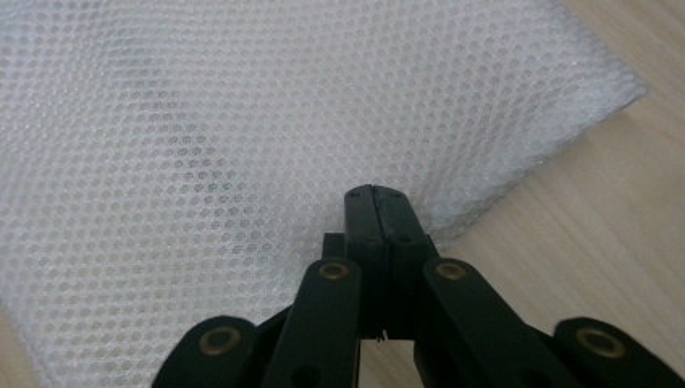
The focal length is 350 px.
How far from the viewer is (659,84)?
0.116 metres

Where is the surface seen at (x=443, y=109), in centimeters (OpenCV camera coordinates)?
(2.8, -2.3, 9.7)

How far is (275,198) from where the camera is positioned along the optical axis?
117 mm

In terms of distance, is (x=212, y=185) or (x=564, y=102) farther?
(x=212, y=185)

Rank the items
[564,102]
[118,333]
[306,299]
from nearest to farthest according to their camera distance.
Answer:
[306,299] < [564,102] < [118,333]

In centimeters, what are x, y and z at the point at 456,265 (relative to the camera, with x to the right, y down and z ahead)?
(2.3, 1.5, 7.2)

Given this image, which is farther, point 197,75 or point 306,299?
point 197,75

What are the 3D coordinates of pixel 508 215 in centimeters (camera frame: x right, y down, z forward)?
(5.3, 0.7, 11.2)

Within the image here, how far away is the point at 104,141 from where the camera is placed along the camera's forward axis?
0.403 ft

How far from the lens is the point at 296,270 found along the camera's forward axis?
95 millimetres

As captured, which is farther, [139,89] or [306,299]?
[139,89]

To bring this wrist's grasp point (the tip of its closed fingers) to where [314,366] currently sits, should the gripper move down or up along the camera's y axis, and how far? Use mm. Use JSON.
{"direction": "down", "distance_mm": 17}

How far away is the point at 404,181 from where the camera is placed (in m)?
0.096

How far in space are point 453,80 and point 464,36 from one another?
0.043 ft

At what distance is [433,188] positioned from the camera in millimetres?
95

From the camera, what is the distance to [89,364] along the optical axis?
0.111 m

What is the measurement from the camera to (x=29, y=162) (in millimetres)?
122

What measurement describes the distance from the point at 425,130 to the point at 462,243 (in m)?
0.034

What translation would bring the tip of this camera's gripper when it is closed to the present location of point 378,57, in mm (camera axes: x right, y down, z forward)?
(3, -52, 5)

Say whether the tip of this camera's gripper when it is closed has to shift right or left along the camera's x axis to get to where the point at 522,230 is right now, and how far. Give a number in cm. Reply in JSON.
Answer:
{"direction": "right", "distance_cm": 4.9}

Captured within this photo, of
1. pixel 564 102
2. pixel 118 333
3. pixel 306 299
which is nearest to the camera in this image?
pixel 306 299

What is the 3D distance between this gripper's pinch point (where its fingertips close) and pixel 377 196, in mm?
20

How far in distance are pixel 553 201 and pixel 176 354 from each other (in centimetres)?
11.3

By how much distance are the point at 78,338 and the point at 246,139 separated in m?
0.084

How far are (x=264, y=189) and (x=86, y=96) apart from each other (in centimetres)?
7.6

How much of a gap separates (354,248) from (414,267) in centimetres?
1.3

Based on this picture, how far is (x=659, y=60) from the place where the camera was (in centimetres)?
11.7
